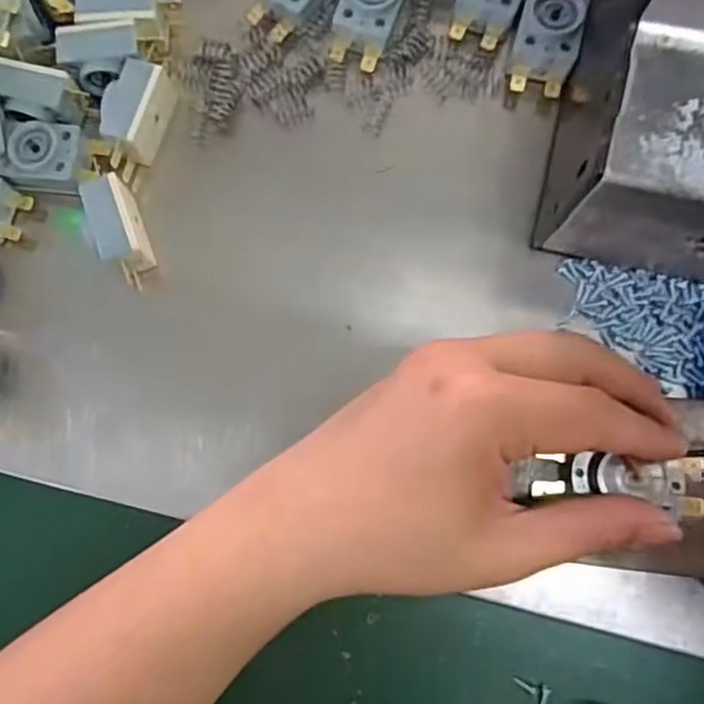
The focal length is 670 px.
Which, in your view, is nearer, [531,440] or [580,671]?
[531,440]

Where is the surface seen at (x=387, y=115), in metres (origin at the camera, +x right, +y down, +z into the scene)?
(0.015, -0.108, 0.310)

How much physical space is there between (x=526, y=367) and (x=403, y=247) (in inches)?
4.24

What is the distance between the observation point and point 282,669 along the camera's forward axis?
0.292m

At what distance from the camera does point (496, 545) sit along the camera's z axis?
226mm

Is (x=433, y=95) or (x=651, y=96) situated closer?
(x=651, y=96)

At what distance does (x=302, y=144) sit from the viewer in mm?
310

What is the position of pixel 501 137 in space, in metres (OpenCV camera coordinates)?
(0.067, -0.098, 0.315)

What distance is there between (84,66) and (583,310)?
24.3cm

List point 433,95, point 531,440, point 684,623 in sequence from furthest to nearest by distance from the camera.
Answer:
1. point 433,95
2. point 684,623
3. point 531,440

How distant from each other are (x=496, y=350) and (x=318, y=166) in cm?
13.7

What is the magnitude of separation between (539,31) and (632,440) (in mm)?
178

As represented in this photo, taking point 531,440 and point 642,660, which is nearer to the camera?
point 531,440

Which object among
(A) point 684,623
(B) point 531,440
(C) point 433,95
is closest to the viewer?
(B) point 531,440

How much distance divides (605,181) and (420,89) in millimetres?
122

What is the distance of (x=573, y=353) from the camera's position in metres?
0.232

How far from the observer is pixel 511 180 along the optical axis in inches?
12.36

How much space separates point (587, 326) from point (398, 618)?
5.89 inches

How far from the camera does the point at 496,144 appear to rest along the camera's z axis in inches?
12.40

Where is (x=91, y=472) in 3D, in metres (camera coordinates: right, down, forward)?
(-0.115, 0.053, 0.284)

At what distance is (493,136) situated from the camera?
1.034ft

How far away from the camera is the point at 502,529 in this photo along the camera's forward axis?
0.226 meters

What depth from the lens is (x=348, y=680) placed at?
0.959ft
